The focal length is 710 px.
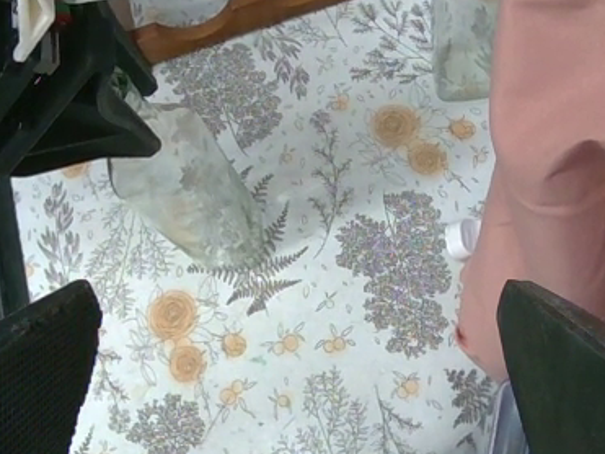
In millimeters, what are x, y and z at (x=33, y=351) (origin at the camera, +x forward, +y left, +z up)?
(114, 43, -20)

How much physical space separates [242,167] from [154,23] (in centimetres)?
15.4

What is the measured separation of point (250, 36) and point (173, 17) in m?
0.084

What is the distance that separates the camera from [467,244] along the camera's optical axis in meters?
0.519

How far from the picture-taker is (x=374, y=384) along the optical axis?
0.517m

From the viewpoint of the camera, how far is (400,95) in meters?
0.599

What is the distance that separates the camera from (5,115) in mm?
266

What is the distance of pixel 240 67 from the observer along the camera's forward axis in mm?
636

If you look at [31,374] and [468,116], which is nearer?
[31,374]

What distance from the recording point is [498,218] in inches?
15.30

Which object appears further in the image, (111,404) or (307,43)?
(307,43)

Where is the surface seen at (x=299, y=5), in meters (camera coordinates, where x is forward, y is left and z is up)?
(0.632, 0.003, 0.200)

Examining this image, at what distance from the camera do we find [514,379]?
0.142m

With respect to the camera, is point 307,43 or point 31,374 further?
point 307,43

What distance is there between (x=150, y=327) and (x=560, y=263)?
0.341 meters

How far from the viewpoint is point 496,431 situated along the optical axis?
9.94 inches

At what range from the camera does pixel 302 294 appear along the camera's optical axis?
55.1cm

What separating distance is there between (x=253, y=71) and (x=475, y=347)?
32.1 cm

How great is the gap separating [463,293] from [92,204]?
1.090ft

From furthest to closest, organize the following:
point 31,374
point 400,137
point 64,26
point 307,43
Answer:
point 307,43 > point 400,137 > point 64,26 > point 31,374

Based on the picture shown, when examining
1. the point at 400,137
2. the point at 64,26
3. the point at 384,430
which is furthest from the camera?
the point at 400,137

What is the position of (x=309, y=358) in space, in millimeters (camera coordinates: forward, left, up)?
(532, -5, -98)

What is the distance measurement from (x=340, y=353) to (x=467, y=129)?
0.210 m
